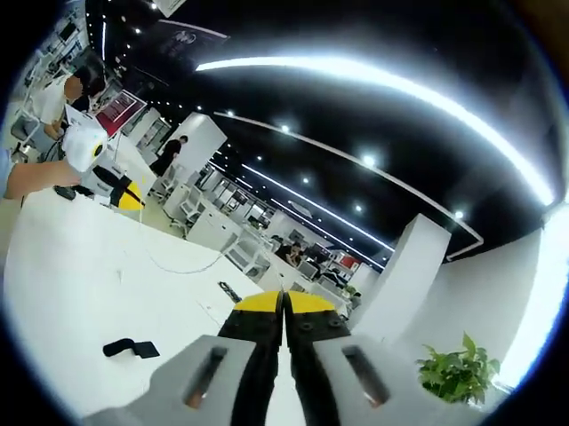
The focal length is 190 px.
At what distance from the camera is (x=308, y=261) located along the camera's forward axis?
14.843 ft

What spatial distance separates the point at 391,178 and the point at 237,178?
12.207 feet

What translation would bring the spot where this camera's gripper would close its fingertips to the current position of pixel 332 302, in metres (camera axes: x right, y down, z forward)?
(0.548, 1.000, 1.820)

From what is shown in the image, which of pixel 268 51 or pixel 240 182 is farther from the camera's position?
pixel 240 182

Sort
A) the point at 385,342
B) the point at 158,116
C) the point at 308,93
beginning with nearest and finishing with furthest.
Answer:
the point at 385,342 < the point at 308,93 < the point at 158,116

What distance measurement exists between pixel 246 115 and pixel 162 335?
4325 millimetres

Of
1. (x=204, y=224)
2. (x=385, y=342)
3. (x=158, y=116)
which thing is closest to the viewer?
(x=385, y=342)

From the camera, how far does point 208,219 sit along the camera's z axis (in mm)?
2939

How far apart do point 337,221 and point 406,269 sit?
2.649 meters

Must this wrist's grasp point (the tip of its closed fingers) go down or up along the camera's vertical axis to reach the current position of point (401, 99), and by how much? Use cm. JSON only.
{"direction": "up", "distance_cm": 130.6}

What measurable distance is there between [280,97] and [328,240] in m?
3.535

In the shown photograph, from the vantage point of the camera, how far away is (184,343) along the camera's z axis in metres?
0.297

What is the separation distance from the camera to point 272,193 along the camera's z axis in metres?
4.757

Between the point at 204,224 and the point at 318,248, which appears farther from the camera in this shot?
the point at 318,248

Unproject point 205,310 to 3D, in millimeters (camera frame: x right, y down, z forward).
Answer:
(-245, 311, 495)

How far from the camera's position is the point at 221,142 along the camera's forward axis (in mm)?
4953

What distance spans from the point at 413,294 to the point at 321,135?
9.680 ft

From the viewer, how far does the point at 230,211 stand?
4564 millimetres

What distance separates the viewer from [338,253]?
4.703 metres

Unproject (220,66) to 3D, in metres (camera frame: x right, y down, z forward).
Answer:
(-0.958, -2.218, 2.108)

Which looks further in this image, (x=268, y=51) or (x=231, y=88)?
(x=231, y=88)

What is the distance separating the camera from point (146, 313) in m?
0.290

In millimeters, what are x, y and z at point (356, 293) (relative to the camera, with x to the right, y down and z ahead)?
(1901, 2137, 4296)

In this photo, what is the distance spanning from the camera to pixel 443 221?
93.50 inches

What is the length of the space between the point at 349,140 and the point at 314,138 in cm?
74.9

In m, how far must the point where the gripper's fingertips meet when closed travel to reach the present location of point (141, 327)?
0.372

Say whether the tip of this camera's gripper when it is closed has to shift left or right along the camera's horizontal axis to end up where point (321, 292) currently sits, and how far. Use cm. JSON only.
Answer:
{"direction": "right", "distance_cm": 42.6}
